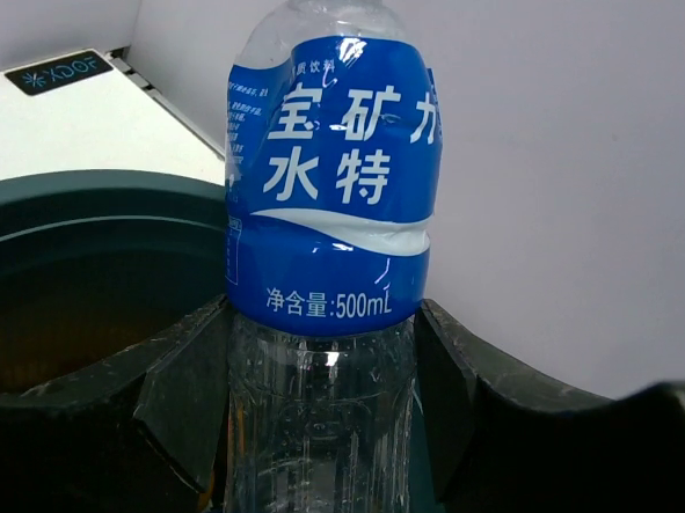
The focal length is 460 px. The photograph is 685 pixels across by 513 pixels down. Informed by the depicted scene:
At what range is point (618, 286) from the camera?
0.489 meters

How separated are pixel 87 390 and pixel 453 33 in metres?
0.438

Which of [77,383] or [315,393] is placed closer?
[77,383]

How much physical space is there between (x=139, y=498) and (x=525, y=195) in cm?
47.5

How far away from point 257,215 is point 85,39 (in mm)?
531

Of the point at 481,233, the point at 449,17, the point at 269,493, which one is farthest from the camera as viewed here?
the point at 481,233

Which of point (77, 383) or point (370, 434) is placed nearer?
point (77, 383)

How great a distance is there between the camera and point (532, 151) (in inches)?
17.61

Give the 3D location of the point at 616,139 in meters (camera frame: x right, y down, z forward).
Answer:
(0.250, -0.107, 0.412)

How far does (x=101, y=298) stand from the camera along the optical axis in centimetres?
19.5

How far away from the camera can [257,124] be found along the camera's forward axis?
0.111 metres

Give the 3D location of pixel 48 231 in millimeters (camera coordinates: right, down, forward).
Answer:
(-100, -9, 153)

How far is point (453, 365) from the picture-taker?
9.0 centimetres

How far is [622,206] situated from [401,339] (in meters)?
0.433

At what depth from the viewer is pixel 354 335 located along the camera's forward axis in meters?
0.115

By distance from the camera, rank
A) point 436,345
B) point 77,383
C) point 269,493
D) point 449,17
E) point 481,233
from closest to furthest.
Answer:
point 77,383, point 436,345, point 269,493, point 449,17, point 481,233

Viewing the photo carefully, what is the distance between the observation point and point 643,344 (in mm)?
517

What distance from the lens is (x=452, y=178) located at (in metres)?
0.498

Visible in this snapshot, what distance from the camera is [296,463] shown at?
0.121 metres

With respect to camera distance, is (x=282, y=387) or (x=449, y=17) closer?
(x=282, y=387)

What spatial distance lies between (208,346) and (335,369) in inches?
1.34

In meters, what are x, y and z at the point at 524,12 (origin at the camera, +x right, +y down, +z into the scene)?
(0.156, -0.210, 0.386)

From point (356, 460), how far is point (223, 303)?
0.056 m
